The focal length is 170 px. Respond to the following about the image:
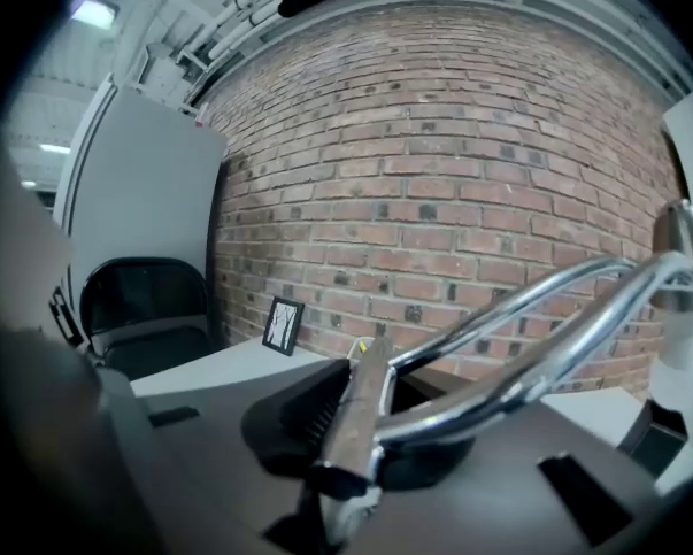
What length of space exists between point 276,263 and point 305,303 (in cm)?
15.9

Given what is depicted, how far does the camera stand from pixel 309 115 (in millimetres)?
454

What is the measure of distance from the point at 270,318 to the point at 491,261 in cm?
59.9

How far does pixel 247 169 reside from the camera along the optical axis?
0.573m

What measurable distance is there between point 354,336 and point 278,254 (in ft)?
1.080

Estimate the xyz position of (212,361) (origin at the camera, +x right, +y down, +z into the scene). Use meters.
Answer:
(-0.345, 0.214, 0.362)

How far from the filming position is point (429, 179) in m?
0.340

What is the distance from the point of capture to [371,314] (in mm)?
412

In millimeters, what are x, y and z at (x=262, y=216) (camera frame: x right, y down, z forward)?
(-284, -204, 540)

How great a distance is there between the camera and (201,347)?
1.712 ft

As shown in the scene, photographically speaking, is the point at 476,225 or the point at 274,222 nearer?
the point at 476,225

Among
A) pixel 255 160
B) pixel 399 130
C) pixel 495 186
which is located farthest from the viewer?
pixel 255 160

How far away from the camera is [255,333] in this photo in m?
0.584

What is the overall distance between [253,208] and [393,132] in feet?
1.674

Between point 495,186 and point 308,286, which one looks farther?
point 308,286

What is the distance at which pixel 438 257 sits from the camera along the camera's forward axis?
13.65 inches

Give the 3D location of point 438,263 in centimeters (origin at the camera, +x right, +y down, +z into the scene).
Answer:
(20.0, -3.0, 34.8)

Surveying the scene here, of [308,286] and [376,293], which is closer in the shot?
[376,293]

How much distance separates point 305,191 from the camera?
470 millimetres

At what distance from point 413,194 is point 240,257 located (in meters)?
0.605

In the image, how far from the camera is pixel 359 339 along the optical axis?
1.341 feet

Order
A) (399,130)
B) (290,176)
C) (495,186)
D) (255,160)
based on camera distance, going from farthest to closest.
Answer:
(255,160) → (290,176) → (399,130) → (495,186)

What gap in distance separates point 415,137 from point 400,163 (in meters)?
0.087
